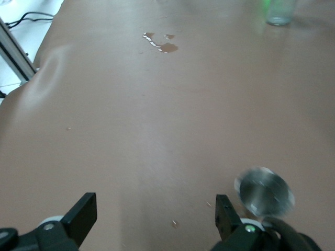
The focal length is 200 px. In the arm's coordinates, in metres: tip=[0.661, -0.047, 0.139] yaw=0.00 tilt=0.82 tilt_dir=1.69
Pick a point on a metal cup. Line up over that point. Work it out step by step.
Metal cup: at (265, 191)
Where the gripper would land: (175, 243)
Offset right in the picture ≈ 0.108 m
Offset up in the picture ≈ 0.030 m
Picture right, in the arm's axes = (cos(yaw), sin(yaw)) = (cos(0.00), sin(0.00)) = (1.000, 0.000)
Picture up, in the arm's axes = (-sin(yaw), cos(yaw)) = (0.000, 1.000)
Move = offset right * picture right + offset up * picture up = 0.108 * (1.000, 0.000) + 0.030 * (0.000, 1.000) = (0.108, 0.030) m
New position = tip + move = (0.661, -0.047) + (0.108, 0.030) = (0.769, -0.017) m
Distance to move = sqrt(0.108^2 + 0.030^2) = 0.112 m
Lined up before the move (within 0.02 m)? 0.112 >= 0.02, so no
